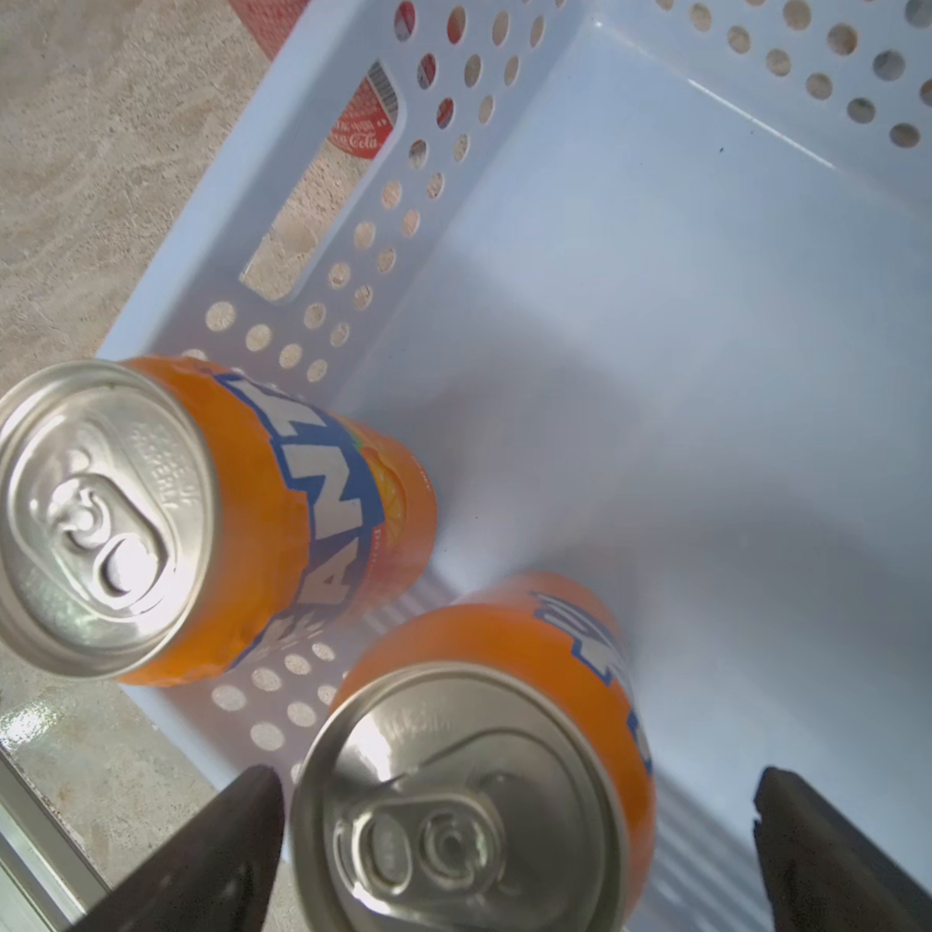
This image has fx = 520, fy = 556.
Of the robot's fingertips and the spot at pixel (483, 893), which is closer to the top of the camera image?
the robot's fingertips
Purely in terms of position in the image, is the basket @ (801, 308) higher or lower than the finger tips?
higher
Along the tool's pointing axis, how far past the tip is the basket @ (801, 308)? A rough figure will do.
5 inches
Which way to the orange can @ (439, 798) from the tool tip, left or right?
left
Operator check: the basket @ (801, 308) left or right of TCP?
right
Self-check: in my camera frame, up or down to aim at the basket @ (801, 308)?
up
